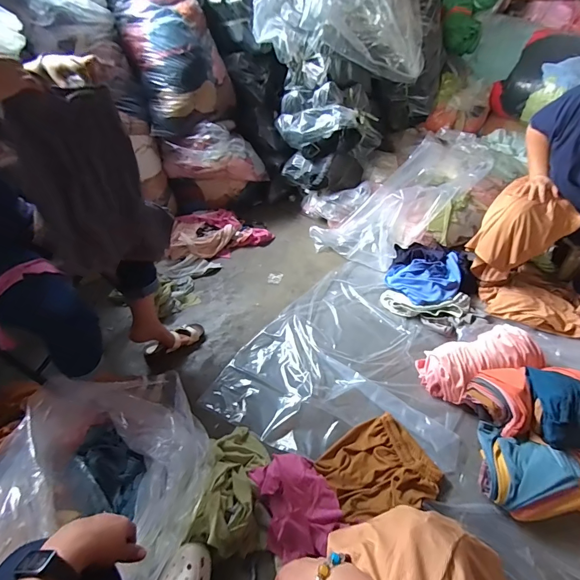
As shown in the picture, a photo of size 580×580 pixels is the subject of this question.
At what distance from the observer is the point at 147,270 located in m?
1.193

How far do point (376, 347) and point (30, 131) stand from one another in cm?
111.6

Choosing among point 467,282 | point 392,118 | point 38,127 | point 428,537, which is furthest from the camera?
point 392,118

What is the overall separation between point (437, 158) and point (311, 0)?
91.3 centimetres

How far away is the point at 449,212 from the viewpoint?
65.16 inches

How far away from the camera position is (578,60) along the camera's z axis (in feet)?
5.670

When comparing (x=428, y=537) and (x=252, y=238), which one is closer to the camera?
(x=428, y=537)

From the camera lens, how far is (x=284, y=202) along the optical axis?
206.4cm

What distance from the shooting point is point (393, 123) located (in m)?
2.258

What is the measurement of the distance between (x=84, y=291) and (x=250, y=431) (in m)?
0.604

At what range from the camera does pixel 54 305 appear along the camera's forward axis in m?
0.908

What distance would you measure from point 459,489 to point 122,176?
1.182 m

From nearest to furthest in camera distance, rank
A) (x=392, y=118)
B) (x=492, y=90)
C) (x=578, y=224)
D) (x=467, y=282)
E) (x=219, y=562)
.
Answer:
(x=219, y=562) < (x=578, y=224) < (x=467, y=282) < (x=492, y=90) < (x=392, y=118)

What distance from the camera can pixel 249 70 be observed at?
6.168 ft

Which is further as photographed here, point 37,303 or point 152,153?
point 152,153

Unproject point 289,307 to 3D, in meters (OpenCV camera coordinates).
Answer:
(-0.003, 0.069, 1.467)

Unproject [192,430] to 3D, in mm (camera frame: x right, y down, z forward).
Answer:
(-248, 356, 935)

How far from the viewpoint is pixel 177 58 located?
5.624 ft

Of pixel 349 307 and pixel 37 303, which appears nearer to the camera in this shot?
pixel 37 303

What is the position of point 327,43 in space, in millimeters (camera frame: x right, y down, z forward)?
(171, -1119, 1670)

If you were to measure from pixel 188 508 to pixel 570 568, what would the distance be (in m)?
0.870

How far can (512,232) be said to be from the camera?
4.189 feet

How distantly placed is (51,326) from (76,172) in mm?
401
